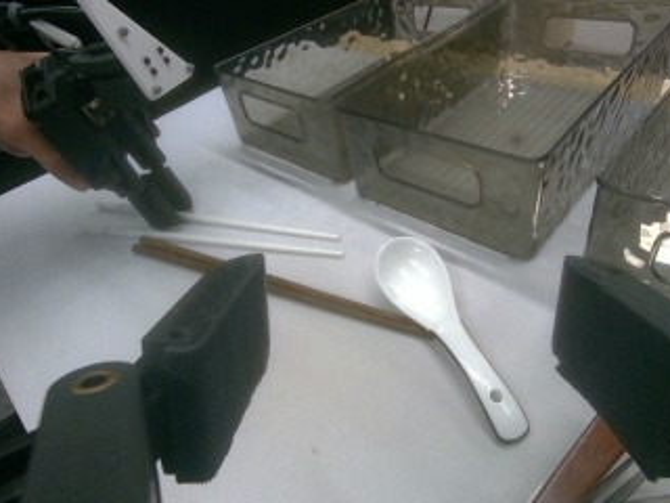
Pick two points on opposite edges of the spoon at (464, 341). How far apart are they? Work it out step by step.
Physical size ≈ 12.7 cm
Edge pixels: (387, 243), (525, 417)
Size in pixels = √((525 − 387)² + (417 − 243)²) = 222 px
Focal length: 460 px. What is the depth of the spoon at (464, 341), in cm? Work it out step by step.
Depth = focal length × physical size / size in pixels = 460 × 12.7 / 222 = 26.3 cm
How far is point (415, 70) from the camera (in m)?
0.383
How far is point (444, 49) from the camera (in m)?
0.402
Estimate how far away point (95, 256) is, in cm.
36.4
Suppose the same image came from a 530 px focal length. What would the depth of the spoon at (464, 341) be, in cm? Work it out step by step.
Depth = focal length × physical size / size in pixels = 530 × 12.7 / 222 = 30.3 cm
